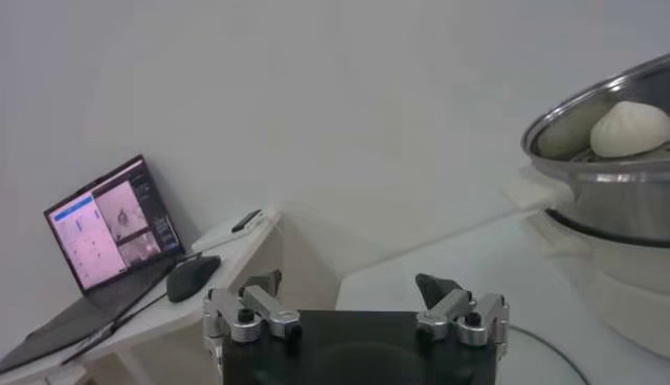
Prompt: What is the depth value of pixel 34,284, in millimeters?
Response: 1009 millimeters

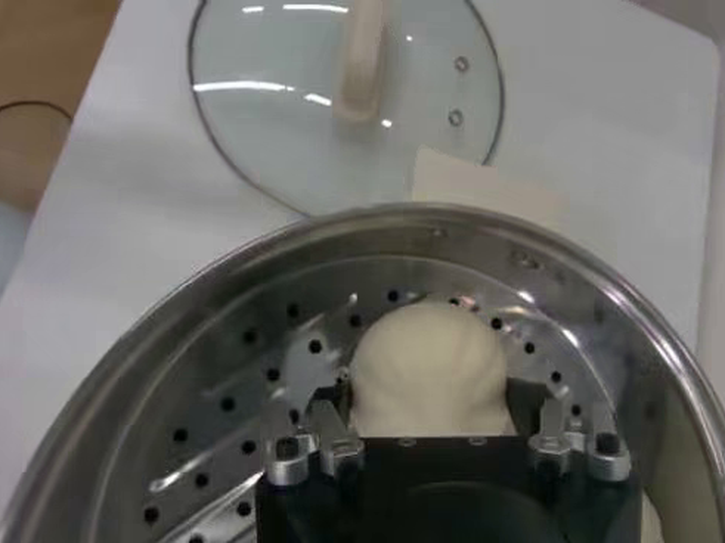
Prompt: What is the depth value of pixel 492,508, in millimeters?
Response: 128 millimeters

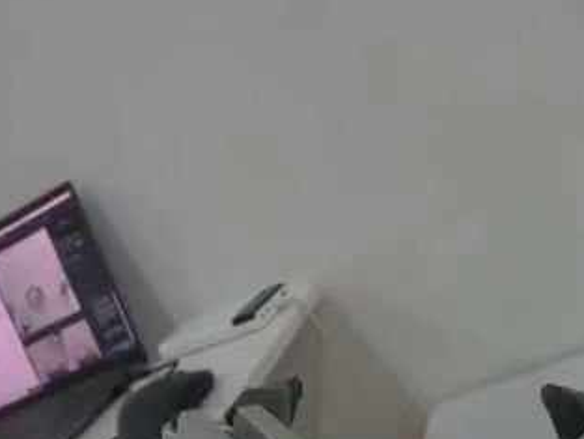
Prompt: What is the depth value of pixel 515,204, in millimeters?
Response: 651 millimeters

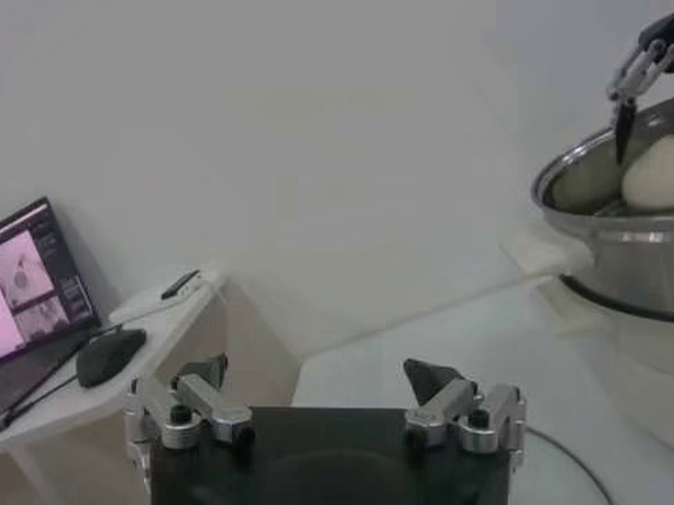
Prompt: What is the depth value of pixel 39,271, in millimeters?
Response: 777 millimeters

